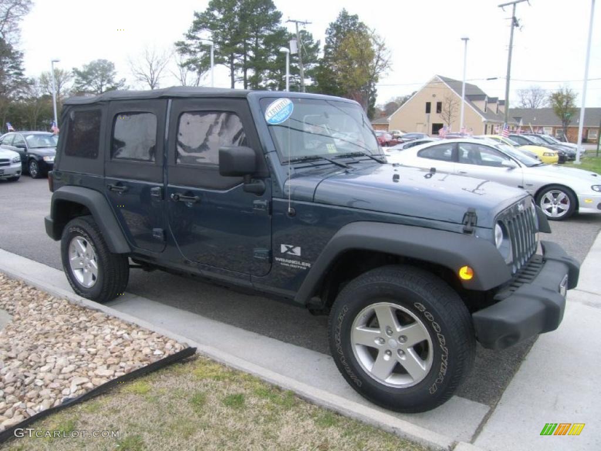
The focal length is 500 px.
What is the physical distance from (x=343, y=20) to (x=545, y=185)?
5681cm

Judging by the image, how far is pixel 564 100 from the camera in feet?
199

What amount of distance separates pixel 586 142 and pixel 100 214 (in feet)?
286

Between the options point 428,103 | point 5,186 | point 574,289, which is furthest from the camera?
point 428,103

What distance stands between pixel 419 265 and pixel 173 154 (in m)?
2.20

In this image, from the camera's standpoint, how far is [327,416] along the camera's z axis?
2.94 meters

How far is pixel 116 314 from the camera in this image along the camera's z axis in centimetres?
435

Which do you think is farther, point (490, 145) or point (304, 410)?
point (490, 145)

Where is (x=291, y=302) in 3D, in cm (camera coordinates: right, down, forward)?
(-6, 56, 367)

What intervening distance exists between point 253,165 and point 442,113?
67.4m

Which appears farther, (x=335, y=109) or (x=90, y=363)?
(x=335, y=109)

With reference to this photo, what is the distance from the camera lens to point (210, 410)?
118 inches

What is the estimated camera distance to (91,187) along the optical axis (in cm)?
479

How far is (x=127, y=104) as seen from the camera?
4.46m

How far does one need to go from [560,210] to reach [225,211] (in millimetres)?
7942

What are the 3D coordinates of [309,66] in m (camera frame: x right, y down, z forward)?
(0.83, -15.60, 49.28)

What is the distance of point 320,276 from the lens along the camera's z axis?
3.20m

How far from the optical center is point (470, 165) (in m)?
9.87

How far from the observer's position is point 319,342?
4137 millimetres

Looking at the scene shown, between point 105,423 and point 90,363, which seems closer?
point 105,423

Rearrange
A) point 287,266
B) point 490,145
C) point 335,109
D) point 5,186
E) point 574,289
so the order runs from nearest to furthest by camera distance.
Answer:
point 287,266
point 335,109
point 574,289
point 490,145
point 5,186

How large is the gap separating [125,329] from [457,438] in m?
2.63

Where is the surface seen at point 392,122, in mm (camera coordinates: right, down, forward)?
(13541, -15088, 73750)
